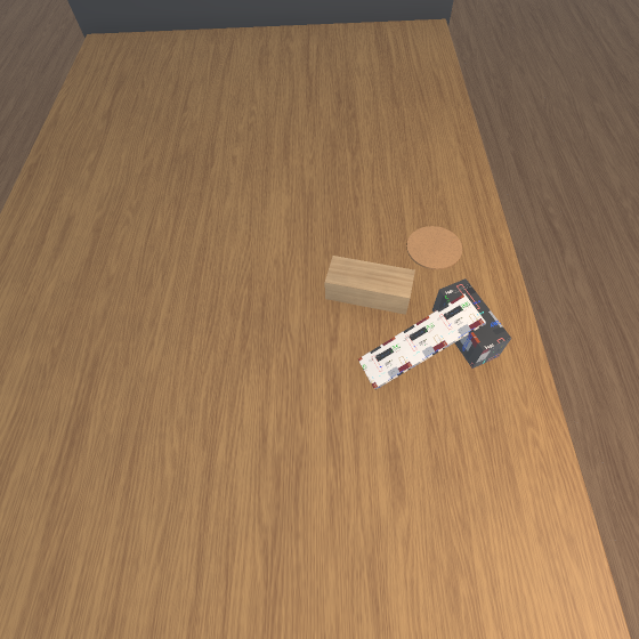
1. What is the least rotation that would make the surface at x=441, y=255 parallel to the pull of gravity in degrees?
~90°
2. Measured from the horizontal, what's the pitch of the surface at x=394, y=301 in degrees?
~89°
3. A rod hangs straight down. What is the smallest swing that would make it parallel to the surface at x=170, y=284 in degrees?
~90°
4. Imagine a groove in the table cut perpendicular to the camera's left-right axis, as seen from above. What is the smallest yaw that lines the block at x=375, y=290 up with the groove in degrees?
~72°
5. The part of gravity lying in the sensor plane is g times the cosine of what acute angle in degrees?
~59°
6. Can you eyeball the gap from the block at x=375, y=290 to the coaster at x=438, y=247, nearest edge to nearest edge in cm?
~5 cm
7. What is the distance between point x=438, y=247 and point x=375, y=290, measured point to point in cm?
~18 cm
